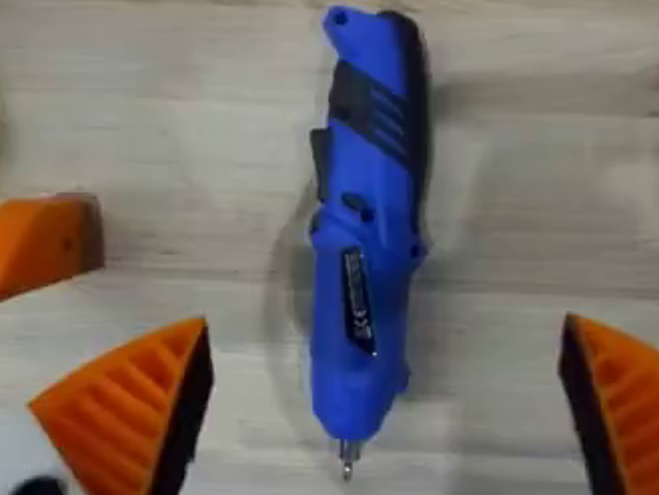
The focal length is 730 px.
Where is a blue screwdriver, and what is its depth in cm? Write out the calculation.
Position in the image: (371, 147)
Edge pixels: (364, 444), (373, 15)
Size in pixels = √((373 − 364)² + (444 − 15)²) = 429 px
Physical size ≈ 19.9 cm
Distance = focal length × physical size / size in pixels = 730 × 19.9 / 429 = 33.9 cm
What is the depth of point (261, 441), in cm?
39.6
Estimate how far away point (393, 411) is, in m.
0.391
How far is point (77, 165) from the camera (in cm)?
37.4
